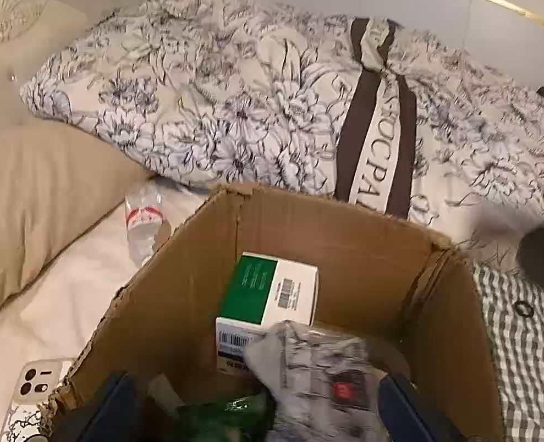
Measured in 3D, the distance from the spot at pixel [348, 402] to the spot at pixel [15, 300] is 41.7 centimetres.
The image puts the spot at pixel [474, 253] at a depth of 45.0 centimetres.
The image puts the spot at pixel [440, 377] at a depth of 22.7 centimetres.
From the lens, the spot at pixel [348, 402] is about 17.3 centimetres away.
